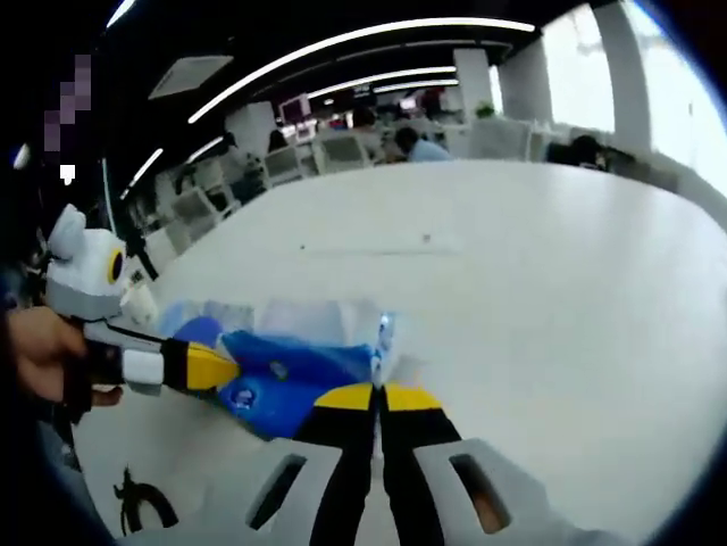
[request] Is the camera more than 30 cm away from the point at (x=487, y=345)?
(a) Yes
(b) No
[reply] b
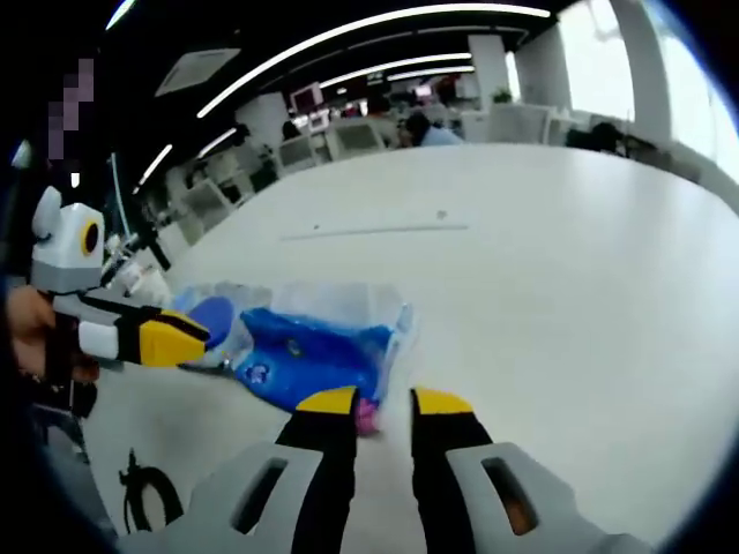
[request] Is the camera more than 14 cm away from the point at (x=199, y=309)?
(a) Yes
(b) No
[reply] a
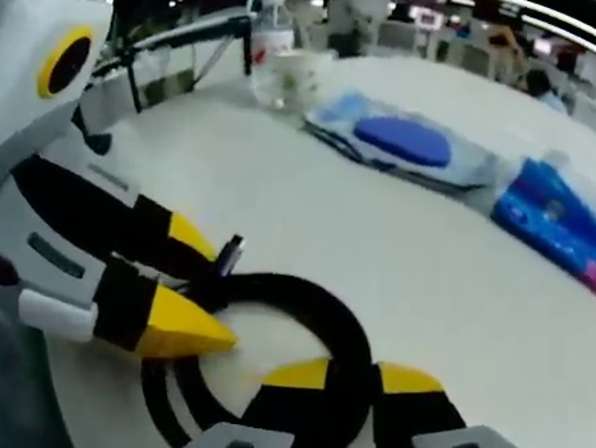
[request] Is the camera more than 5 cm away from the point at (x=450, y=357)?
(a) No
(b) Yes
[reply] b
